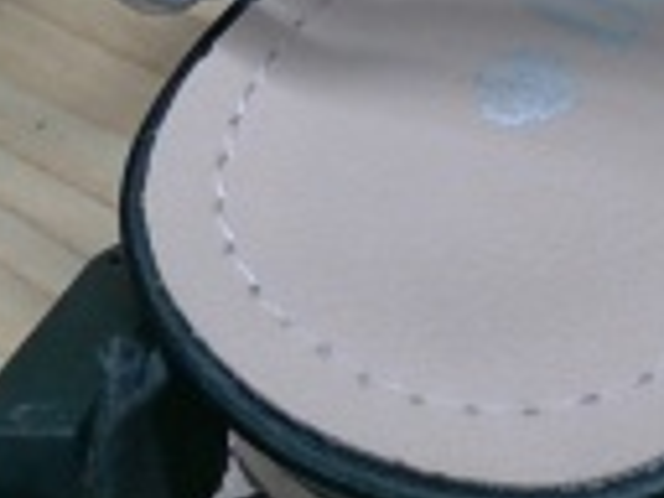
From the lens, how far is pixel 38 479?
0.065 m

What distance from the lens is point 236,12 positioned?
0.091m

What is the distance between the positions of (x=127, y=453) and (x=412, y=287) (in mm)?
20

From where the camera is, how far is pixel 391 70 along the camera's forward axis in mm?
84

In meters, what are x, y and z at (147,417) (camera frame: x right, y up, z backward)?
(-0.011, -0.011, -0.073)

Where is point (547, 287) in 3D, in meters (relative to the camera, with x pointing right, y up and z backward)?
(0.014, -0.002, -0.070)

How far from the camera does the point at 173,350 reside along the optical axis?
0.242ft

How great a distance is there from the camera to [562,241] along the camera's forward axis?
0.072 m

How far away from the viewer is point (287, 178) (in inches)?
3.14

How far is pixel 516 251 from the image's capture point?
0.072 m

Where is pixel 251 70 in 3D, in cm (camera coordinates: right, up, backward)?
(-0.6, 1.4, -8.7)

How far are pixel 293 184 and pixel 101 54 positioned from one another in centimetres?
8.9

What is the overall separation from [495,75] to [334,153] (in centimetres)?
1.3

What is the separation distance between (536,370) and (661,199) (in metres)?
0.015

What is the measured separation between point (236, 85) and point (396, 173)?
0.63 inches

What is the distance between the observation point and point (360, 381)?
2.70 inches

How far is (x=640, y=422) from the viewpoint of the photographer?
63mm
